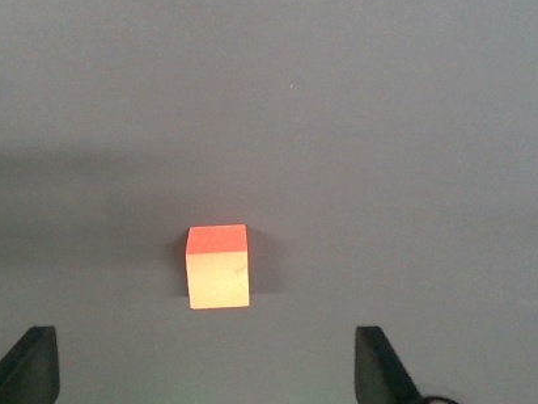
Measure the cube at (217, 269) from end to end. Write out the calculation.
True size ≈ 8.5 cm
Endpoints: (215, 225), (219, 308)
Size in the image = √((219 - 215)² + (308 - 225)²) = 83 px
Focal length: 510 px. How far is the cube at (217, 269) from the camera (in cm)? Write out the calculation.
Distance from the camera = focal length × true size / size in the image = 510 × 8.5 / 83 = 52.2 cm
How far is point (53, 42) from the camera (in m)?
0.485
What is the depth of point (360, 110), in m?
0.510
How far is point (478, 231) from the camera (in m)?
0.555
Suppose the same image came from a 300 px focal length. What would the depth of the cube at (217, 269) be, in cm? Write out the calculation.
Distance from the camera = focal length × true size / size in the image = 300 × 8.5 / 83 = 30.7 cm
